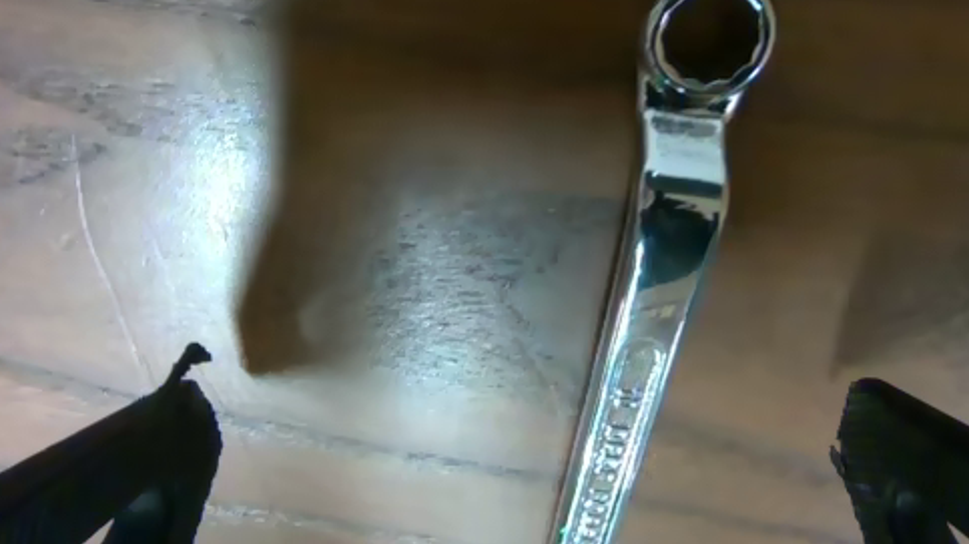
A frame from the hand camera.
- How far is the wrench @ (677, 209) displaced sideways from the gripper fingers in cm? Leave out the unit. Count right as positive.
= 1.9
